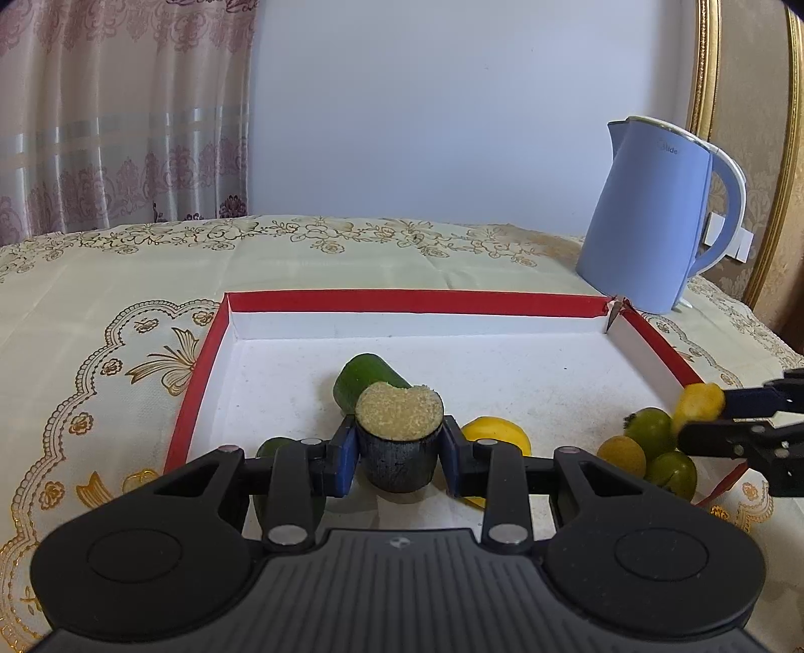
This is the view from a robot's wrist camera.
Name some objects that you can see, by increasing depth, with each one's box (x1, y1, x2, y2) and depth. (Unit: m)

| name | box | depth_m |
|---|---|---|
| green tomato | [645, 451, 697, 501] | 0.144 |
| yellow lemon | [461, 416, 531, 508] | 0.166 |
| green tomato | [624, 407, 676, 463] | 0.174 |
| green cucumber | [333, 353, 411, 415] | 0.180 |
| white red box | [165, 290, 700, 532] | 0.224 |
| blue electric kettle | [576, 116, 746, 313] | 0.365 |

